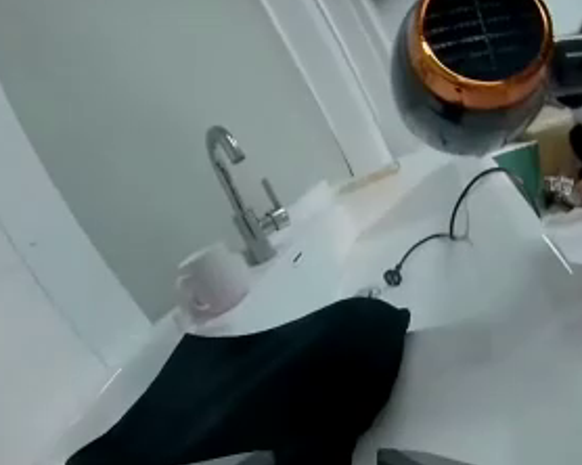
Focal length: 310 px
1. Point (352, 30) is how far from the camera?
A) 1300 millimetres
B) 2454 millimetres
B)
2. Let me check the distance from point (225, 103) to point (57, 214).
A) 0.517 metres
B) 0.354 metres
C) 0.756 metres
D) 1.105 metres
C)
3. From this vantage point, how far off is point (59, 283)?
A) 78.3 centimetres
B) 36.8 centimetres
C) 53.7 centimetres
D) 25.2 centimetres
B)
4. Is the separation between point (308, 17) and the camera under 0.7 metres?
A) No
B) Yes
A)
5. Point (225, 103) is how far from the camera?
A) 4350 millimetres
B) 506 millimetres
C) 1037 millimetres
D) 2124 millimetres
C)
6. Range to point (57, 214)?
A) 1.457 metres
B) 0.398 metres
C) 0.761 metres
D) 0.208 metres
B)
